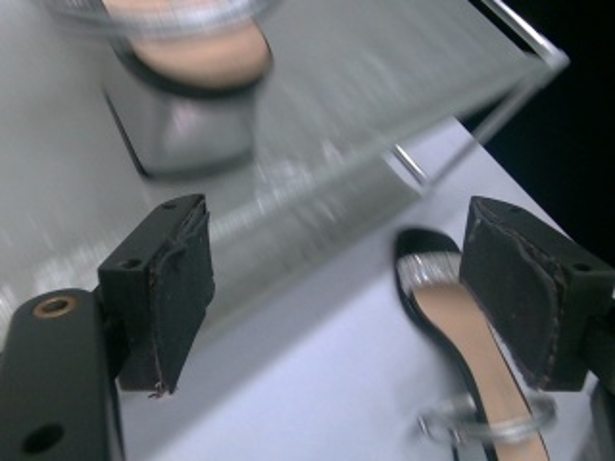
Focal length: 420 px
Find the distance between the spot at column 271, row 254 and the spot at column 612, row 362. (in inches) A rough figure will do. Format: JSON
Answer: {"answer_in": 12}
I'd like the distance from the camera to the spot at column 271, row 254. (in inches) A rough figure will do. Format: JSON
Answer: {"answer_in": 15}
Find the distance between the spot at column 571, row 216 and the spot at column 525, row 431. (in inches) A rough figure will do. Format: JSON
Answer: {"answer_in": 17}
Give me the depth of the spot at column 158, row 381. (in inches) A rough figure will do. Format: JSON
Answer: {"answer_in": 3}
